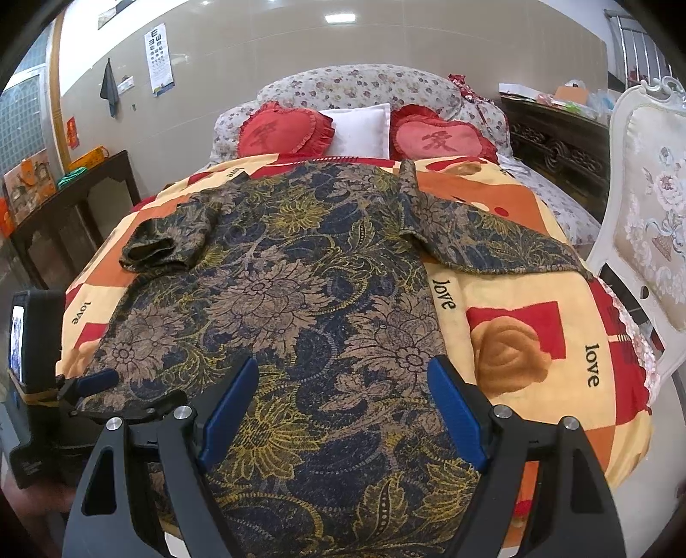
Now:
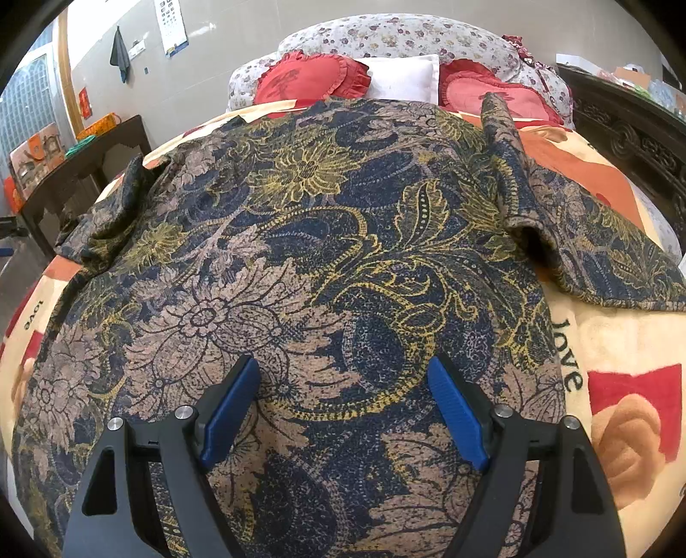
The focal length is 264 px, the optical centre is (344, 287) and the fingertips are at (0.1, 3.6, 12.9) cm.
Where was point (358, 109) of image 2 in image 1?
[327, 171]
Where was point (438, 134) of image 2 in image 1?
[374, 188]
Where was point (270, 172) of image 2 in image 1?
[277, 215]
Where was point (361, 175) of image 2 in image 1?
[330, 217]
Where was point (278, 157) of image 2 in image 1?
[281, 206]
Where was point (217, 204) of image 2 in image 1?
[245, 234]
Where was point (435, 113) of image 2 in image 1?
[374, 172]
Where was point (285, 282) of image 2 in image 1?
[298, 269]
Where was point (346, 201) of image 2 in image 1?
[323, 231]
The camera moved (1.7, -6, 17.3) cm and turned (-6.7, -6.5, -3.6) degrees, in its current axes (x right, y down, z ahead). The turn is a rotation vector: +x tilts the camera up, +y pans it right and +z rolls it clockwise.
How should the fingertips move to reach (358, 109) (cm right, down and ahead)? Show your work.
In image 1: (327, 171)
Lens distortion: too large to triangulate
Depth ≈ 24.3 cm
Right of the camera ≈ 1.6 cm
Down from the camera ≈ -19.7 cm
From the fingertips = (right, down, depth) - fingertips = (1.6, -19.7, 24.3) - (0.1, 3.6, 12.9) = (1.5, -23.3, 11.4) cm
Between the fingers? no
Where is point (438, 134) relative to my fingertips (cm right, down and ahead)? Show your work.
In image 1: (374, 188)
Lens distortion: too large to triangulate
Depth ≈ 20.6 cm
Right of the camera ≈ 8.8 cm
Down from the camera ≈ -14.3 cm
From the fingertips = (right, down, depth) - fingertips = (8.8, -14.3, 20.6) - (0.1, 3.6, 12.9) = (8.7, -17.9, 7.7) cm
Between the fingers? no
